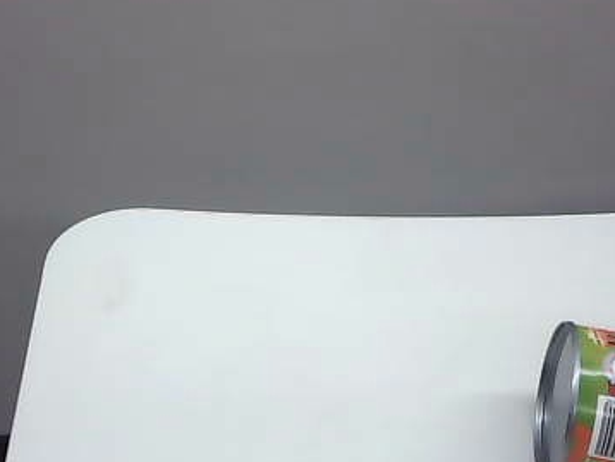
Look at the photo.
Question: Along the optical axis, what's the offset from pixel (294, 401) to pixel (194, 285)? Round it.
Answer: 6 cm

Question: Pixel (487, 282) is less than 20 cm from camera, true? Write 1 for yes and 0 for no.
Answer: 0

Question: What's the distance to pixel (64, 337) from the camera position? Round it.
Answer: 39 cm

Question: In the actual world, pixel (569, 366) is how far from pixel (426, 179)? Round it.
Answer: 57 cm

Question: Let me know the depth of pixel (426, 179). Round it.
Answer: 87 cm

Question: Estimate the distance between the camera and pixel (569, 366). Round it.
Answer: 31 cm

